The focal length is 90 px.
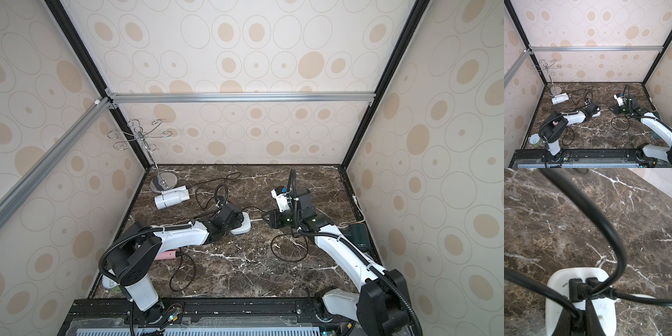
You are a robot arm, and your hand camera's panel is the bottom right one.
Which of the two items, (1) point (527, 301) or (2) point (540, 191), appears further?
(2) point (540, 191)

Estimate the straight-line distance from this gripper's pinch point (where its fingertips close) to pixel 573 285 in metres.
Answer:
0.023

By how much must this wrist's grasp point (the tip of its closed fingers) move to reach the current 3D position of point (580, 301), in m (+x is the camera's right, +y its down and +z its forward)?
(0.001, 0.007, 0.022)

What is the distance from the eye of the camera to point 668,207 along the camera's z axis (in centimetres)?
39.0

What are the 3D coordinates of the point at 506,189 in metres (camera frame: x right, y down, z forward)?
(-0.134, -0.097, 0.140)

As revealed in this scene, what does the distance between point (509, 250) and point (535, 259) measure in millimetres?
36

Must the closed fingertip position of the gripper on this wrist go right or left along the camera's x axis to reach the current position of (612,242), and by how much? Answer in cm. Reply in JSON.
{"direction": "right", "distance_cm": 2.1}

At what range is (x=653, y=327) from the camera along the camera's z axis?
0.211 meters

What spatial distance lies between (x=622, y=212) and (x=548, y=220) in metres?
0.193

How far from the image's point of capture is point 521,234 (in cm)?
13.5

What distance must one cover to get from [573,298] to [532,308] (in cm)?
6.1

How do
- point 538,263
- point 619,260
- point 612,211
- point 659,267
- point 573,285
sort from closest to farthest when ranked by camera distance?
point 619,260 → point 573,285 → point 538,263 → point 612,211 → point 659,267

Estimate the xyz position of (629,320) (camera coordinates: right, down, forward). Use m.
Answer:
(0.078, 0.122, 0.189)

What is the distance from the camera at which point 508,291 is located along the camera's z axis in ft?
0.368

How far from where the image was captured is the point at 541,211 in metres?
0.159

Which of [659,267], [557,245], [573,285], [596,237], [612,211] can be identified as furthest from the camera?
[659,267]

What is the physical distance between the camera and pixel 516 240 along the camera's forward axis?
0.426ft

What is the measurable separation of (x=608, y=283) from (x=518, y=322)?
0.128 meters

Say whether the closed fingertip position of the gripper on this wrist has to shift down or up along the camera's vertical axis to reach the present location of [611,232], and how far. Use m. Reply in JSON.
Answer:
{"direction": "up", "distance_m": 0.058}

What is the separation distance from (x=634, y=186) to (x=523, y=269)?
378 mm

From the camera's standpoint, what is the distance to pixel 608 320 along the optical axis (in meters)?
0.137

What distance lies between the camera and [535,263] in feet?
0.442

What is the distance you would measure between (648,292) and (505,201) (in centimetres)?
32.5

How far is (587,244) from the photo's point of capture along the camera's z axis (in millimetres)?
187

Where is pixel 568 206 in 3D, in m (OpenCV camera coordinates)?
(-0.040, -0.086, 0.188)

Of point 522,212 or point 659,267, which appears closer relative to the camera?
point 522,212
